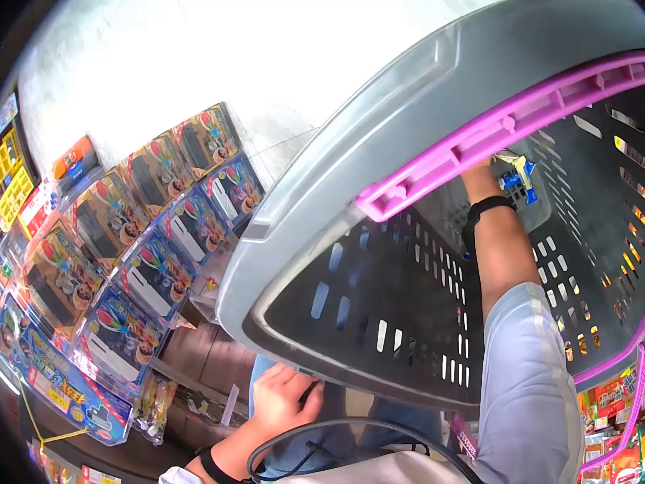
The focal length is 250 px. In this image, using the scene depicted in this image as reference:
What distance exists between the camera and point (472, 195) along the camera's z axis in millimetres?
310

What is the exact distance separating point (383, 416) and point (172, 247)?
54.4 centimetres

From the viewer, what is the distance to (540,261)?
42.1 centimetres

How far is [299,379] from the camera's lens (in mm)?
251

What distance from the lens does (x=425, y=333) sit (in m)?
0.354

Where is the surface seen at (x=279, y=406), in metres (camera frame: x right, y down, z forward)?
(-0.053, 0.181, 0.230)

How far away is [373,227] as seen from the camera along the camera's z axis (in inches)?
15.58

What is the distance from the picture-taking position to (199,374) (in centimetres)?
101.0

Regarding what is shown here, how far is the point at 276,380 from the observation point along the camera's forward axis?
0.249 meters

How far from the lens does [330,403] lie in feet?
1.024

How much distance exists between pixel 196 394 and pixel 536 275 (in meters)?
0.636

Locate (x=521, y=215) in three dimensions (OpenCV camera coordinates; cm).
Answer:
(46.9, -7.0, 44.8)

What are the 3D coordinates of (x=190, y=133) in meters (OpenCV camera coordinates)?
(-0.306, -0.246, 0.469)

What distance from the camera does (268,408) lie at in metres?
0.235
